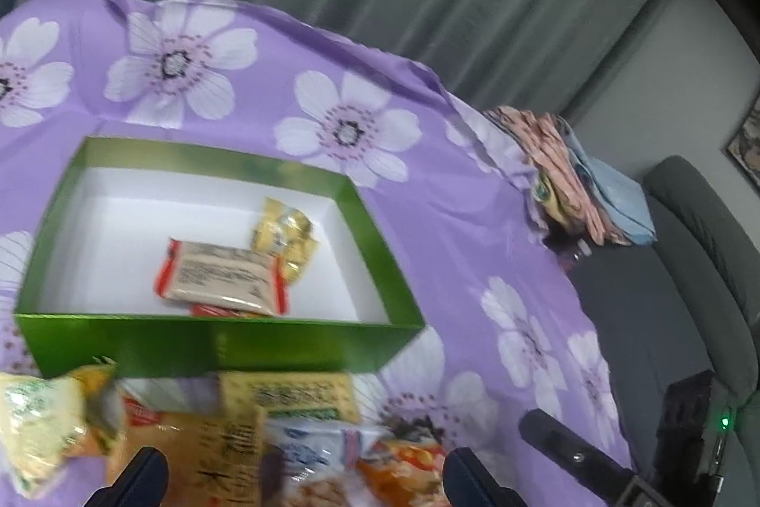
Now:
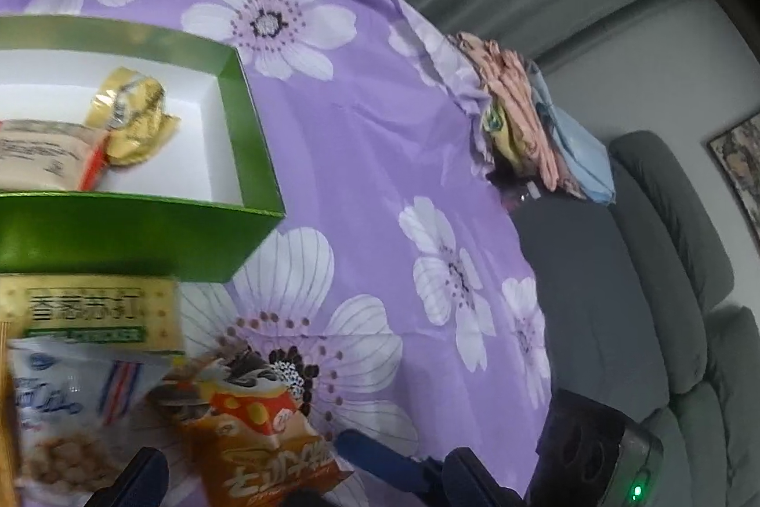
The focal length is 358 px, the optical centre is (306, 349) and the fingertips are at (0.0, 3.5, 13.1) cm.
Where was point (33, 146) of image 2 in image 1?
[229, 271]
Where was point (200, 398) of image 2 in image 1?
[389, 452]
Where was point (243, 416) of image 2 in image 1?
[415, 461]
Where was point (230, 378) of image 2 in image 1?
[400, 438]
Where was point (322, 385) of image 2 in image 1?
[448, 442]
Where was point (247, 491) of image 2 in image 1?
[427, 506]
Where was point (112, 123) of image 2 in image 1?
[273, 249]
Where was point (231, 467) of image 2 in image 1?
[411, 494]
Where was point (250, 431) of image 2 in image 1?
[420, 471]
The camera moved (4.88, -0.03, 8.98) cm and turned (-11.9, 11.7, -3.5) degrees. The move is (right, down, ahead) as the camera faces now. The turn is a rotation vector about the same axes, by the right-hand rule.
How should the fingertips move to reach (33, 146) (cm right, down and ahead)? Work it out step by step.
Match in image 1: (229, 271)
Lens distortion: too large to triangulate
Depth ~ 12.9 cm
Right of the camera ~ -15.0 cm
Down from the camera ~ -11.2 cm
From the fingertips = (right, down, depth) - fingertips = (-15.0, -11.2, 12.9) - (0.0, 3.5, 13.1) = (-15.0, -14.7, -0.2) cm
Between the fingers? no
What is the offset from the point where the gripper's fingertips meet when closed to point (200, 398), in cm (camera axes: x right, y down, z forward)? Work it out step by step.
Match in image 1: (389, 452)
Lens distortion: too large to triangulate
Depth ~ 14.5 cm
Right of the camera ~ -4.5 cm
Down from the camera ~ 2.1 cm
From the fingertips = (right, down, depth) - fingertips = (-4.5, 2.1, 14.5) - (0.0, 3.5, 13.1) = (-4.5, -1.4, 1.4) cm
Between the fingers? no
